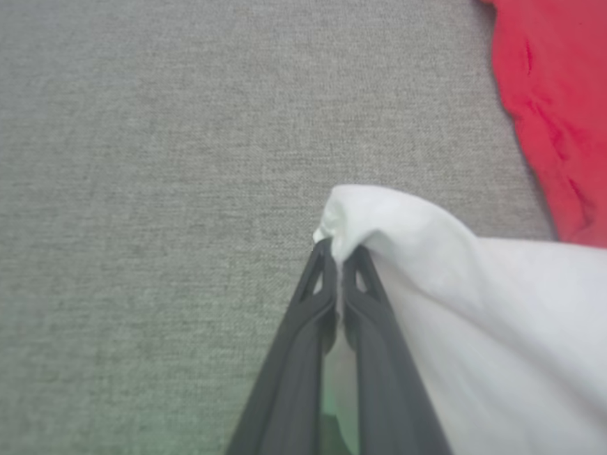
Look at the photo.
Prompt: For this photo, is the surface at (x=493, y=118) or the surface at (x=65, y=448) closer to the camera?
Response: surface at (x=65, y=448)

Prompt: What's the camera's distance to the surface at (x=36, y=60) (cm)?
Response: 17.2

Prompt: Depth estimate for the surface at (x=111, y=36), please. Report lengths in cm.
Response: 17.5

Prompt: State how much farther from the camera the surface at (x=75, y=51) is than the surface at (x=297, y=161). Report lengths in cm.
Response: 4.7

Prompt: Give me the depth of the surface at (x=104, y=328). Report lengths in cm.
Response: 10.6

Prompt: The surface at (x=297, y=161) is how far from the surface at (x=65, y=448) (cm)?
Response: 10.5

